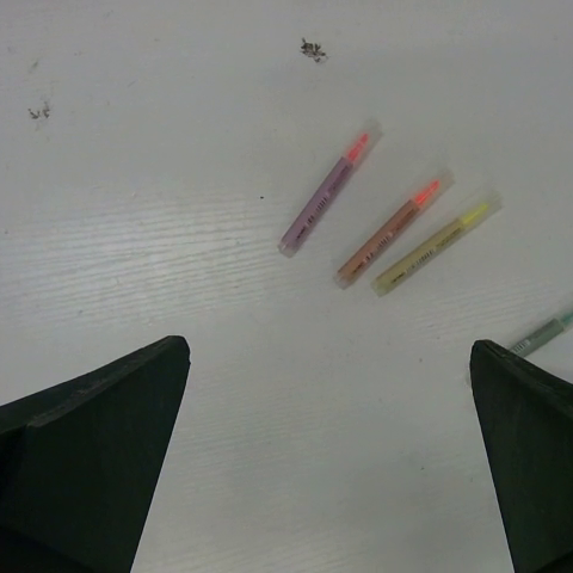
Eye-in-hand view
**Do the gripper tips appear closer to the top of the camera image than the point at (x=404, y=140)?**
no

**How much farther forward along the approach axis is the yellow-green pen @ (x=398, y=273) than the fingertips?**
roughly 5.4 in

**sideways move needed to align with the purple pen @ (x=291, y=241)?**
left: 1.2 in

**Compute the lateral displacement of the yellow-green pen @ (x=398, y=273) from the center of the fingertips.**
right: 1.7 in

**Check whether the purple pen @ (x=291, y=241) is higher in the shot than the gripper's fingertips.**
yes

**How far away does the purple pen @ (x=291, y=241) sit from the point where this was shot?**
roughly 12.7 in

